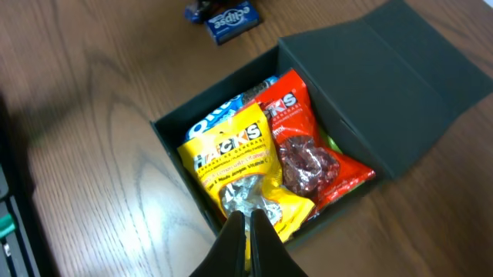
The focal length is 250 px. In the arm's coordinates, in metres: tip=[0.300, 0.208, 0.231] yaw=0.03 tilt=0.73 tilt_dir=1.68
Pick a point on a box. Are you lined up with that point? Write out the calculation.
Box: at (394, 83)
Where the gripper would land if it went straight down: (257, 218)
Gap right in the picture ≈ 0.186 m
Gap up in the picture ≈ 0.173 m
Picture right, in the arm's axes = (cos(yaw), sin(yaw)) = (cos(0.03), sin(0.03)) = (1.000, 0.030)
Picture up, in the arm's axes = (-sin(yaw), cos(yaw)) = (-0.030, 1.000)
Move = gap right × picture right + gap up × picture up = 0.186 × (1.000, 0.030) + 0.173 × (-0.030, 1.000) = (0.181, 0.179) m
New position = tip + move = (0.300, 0.208) + (0.181, 0.179) = (0.481, 0.387) m
Length of the move = √(0.181² + 0.179²) = 0.255 m
Lined up (within 0.02 m)? 0.255 ≥ 0.02, so no
